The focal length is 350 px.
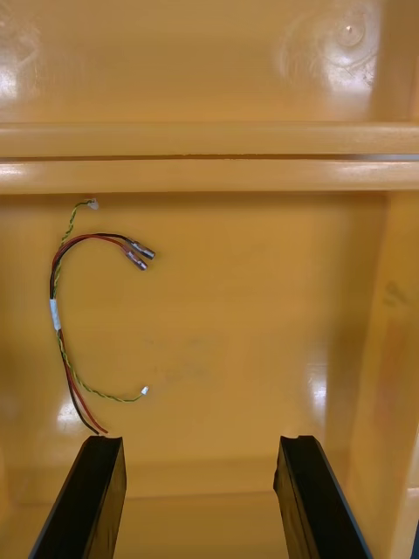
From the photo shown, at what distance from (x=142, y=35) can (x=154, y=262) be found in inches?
5.51

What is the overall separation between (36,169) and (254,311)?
17.2 centimetres

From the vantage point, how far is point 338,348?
27.6cm

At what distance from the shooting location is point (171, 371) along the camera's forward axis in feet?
0.889

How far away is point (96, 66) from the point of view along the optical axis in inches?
8.14

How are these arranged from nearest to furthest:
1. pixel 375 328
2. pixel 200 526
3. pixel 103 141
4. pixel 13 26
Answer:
pixel 103 141 → pixel 13 26 → pixel 375 328 → pixel 200 526

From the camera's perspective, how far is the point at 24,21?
0.197 meters

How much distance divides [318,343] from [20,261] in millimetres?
230

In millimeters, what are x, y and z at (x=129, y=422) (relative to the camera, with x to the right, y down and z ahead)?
(-60, 118, 282)

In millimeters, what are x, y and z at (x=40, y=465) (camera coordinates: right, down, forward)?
(-137, 157, 288)

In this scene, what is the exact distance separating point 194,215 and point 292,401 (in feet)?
0.573

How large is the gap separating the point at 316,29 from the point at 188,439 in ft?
1.023

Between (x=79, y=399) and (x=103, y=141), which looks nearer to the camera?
(x=103, y=141)

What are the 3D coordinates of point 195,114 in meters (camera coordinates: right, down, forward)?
(-0.004, -0.105, 0.218)

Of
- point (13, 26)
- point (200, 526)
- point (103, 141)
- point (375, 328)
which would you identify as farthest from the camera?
point (200, 526)

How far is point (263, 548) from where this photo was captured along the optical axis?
271mm

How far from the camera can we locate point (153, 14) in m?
0.201

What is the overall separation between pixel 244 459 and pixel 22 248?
250mm

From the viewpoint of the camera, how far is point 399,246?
238 mm

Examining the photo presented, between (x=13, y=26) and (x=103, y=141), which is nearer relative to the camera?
(x=103, y=141)

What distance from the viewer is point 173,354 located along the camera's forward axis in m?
0.267

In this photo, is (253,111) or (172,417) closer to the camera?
(253,111)

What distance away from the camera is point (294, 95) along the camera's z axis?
0.719ft
